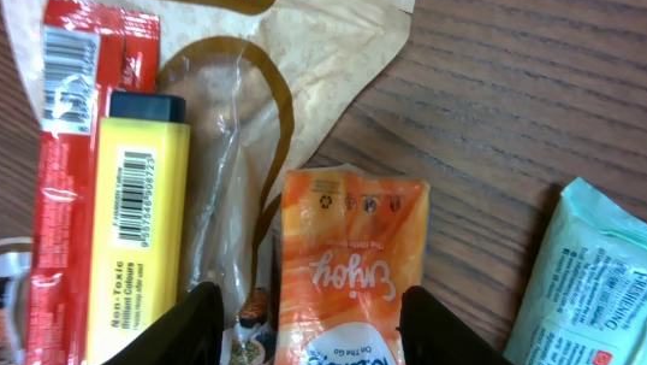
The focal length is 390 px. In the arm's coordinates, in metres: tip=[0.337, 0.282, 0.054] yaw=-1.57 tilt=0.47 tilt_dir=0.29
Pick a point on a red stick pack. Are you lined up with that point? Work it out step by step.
Red stick pack: pixel (66, 163)
Spot straight below the gripper: (323, 284)
Offset right in the image ≈ -0.080 m
Offset up in the image ≈ 0.034 m
Image right, in the arm's axes = (cos(yaw), sin(yaw)) = (cos(-1.57), sin(-1.57)) = (0.001, -1.000)
Image up, in the arm's axes = (-sin(yaw), cos(yaw)) = (1.000, 0.001)
Move = offset right × image right + offset up × image up = -0.080 × (0.001, -1.000) + 0.034 × (1.000, 0.001) = (0.034, 0.080) m
New position = tip + move = (0.337, 0.282) + (0.034, 0.080) = (0.371, 0.362) m
Length of the move = √(0.034² + 0.080²) = 0.087 m
Lined up (within 0.02 m)? 0.087 ≥ 0.02, so no
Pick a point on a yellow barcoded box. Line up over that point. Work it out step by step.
Yellow barcoded box: pixel (140, 223)
Spot straight below the gripper: (323, 284)
Offset right in the image ≈ -0.052 m
Offset up in the image ≈ 0.017 m
Image right, in the arm's axes = (cos(yaw), sin(yaw)) = (cos(-1.57), sin(-1.57)) = (0.001, -1.000)
Image up, in the arm's axes = (-sin(yaw), cos(yaw)) = (1.000, 0.001)
Move = offset right × image right + offset up × image up = -0.052 × (0.001, -1.000) + 0.017 × (1.000, 0.001) = (0.017, 0.052) m
New position = tip + move = (0.337, 0.282) + (0.017, 0.052) = (0.354, 0.334) m
Length of the move = √(0.017² + 0.052²) = 0.055 m
Already lined up (within 0.02 m)? 0.055 ≥ 0.02, so no
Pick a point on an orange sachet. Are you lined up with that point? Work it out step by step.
Orange sachet: pixel (348, 260)
Spot straight below the gripper: (323, 284)
Offset right in the image ≈ 0.007 m
Offset up in the image ≈ 0.007 m
Image right, in the arm's axes = (cos(yaw), sin(yaw)) = (cos(-1.57), sin(-1.57)) = (0.001, -1.000)
Image up, in the arm's axes = (-sin(yaw), cos(yaw)) = (1.000, 0.001)
Move = offset right × image right + offset up × image up = 0.007 × (0.001, -1.000) + 0.007 × (1.000, 0.001) = (0.007, -0.007) m
New position = tip + move = (0.337, 0.282) + (0.007, -0.007) = (0.344, 0.275) m
Length of the move = √(0.007² + (-0.007)²) = 0.010 m
Lined up (within 0.02 m)? 0.010 < 0.02, so yes
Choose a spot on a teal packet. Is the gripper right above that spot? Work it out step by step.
Teal packet: pixel (619, 283)
Spot straight below the gripper: (323, 284)
Offset right in the image ≈ 0.087 m
Offset up in the image ≈ 0.000 m
Image right, in the arm's axes = (cos(yaw), sin(yaw)) = (cos(-1.57), sin(-1.57)) = (0.001, -1.000)
Image up, in the arm's axes = (-sin(yaw), cos(yaw)) = (1.000, 0.001)
Move = offset right × image right + offset up × image up = 0.087 × (0.001, -1.000) + 0.000 × (1.000, 0.001) = (0.000, -0.087) m
New position = tip + move = (0.337, 0.282) + (0.000, -0.087) = (0.337, 0.195) m
Length of the move = √(0.000² + (-0.087)²) = 0.087 m
Lined up (within 0.02 m)? 0.087 ≥ 0.02, so no
